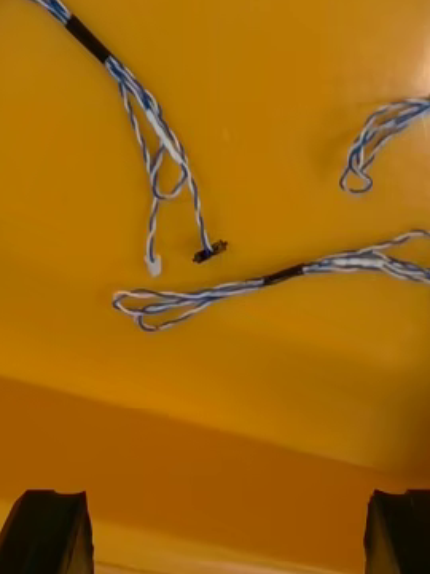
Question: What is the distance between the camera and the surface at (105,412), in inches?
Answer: Approximately 10.8 in

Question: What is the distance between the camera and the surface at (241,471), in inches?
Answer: Approximately 10.8 in

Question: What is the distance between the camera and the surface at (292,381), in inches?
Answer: Approximately 11.2 in

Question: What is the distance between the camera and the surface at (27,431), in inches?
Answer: Approximately 9.8 in

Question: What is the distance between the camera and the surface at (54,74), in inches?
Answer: Approximately 8.8 in

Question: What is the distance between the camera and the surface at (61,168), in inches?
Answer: Approximately 9.3 in

